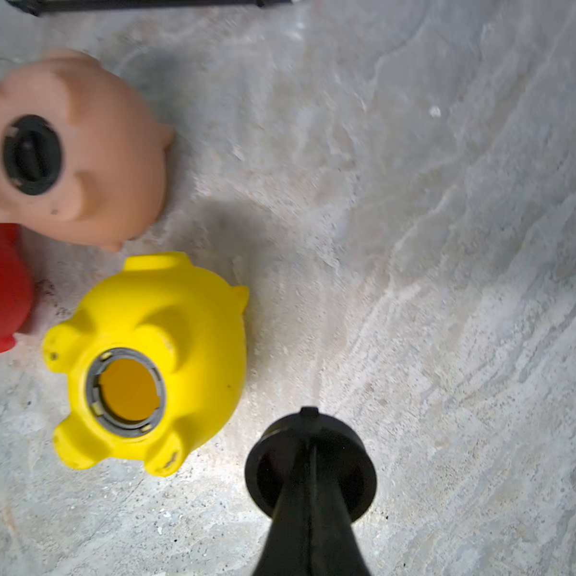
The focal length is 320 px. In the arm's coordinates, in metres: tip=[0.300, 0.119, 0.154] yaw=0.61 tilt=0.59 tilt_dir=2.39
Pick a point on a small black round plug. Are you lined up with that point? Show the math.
Small black round plug: pixel (263, 474)
Going straight down, the gripper lands at: (333, 380)
Gap right in the picture: about -0.012 m
Gap up in the picture: about -0.001 m
Picture right, in the arm's axes = (cos(yaw), sin(yaw)) = (cos(0.61), sin(0.61)) = (0.820, 0.573)
Picture up, in the arm's axes = (-sin(yaw), cos(yaw)) = (-0.573, 0.820)
Move = gap right * picture right + gap up * picture up = -0.012 * (0.820, 0.573) + (-0.001) * (-0.573, 0.820) = (-0.009, -0.008) m
New position = tip + move = (0.300, 0.119) + (-0.009, -0.008) = (0.291, 0.111) m
Length of the move = sqrt((-0.009)^2 + (-0.008)^2) = 0.012 m
Lined up (within 0.02 m)? 0.012 < 0.02, so yes
